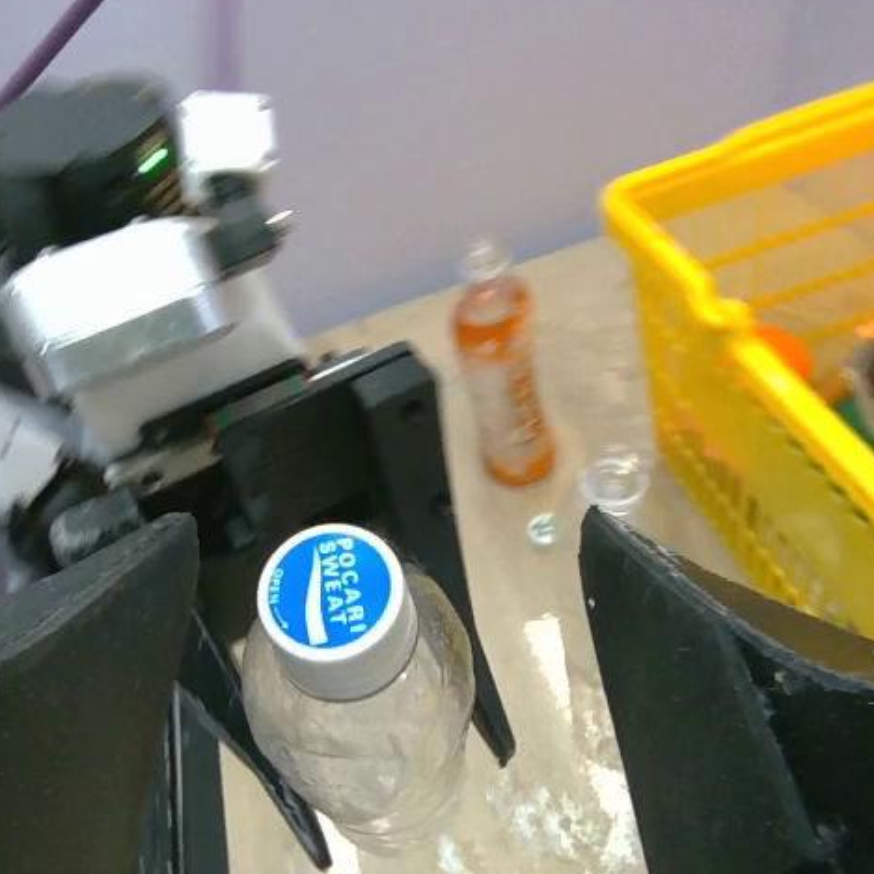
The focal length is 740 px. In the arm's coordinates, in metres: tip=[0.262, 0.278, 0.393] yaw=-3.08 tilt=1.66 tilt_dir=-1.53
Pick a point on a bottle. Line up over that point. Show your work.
Bottle: pixel (358, 655)
Where the gripper would land: (385, 530)
Error right in the image ≈ -0.007 m
Error up in the image ≈ -0.025 m
Image right, in the arm's axes = (cos(yaw), sin(yaw)) = (cos(-3.08), sin(-3.08)) = (-0.998, -0.062)
Image up, in the arm's axes = (-sin(yaw), cos(yaw)) = (0.062, -0.998)
Move = error right × image right + error up × image up = -0.007 × (-0.998, -0.062) + (-0.025) × (0.062, -0.998) = (0.005, 0.025) m
Target = tip + move = (0.262, 0.278) + (0.005, 0.025) = (0.267, 0.303) m
Length of the move = √(0.005² + 0.025²) = 0.025 m
Already lined up (within 0.02 m)? 0.025 ≥ 0.02, so no
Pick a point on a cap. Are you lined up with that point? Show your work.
Cap: pixel (336, 612)
Where the gripper would land: (385, 530)
Error right in the image ≈ -0.010 m
Error up in the image ≈ -0.017 m
Image right, in the arm's axes = (cos(yaw), sin(yaw)) = (cos(-3.08), sin(-3.08)) = (-0.998, -0.062)
Image up, in the arm's axes = (-sin(yaw), cos(yaw)) = (0.062, -0.998)
Move = error right × image right + error up × image up = -0.010 × (-0.998, -0.062) + (-0.017) × (0.062, -0.998) = (0.009, 0.018) m
Target = tip + move = (0.262, 0.278) + (0.009, 0.018) = (0.271, 0.296) m
Length of the move = √(0.009² + 0.018²) = 0.02012 m
Lined up (within 0.02 m)? 0.02012 ≥ 0.02, so no
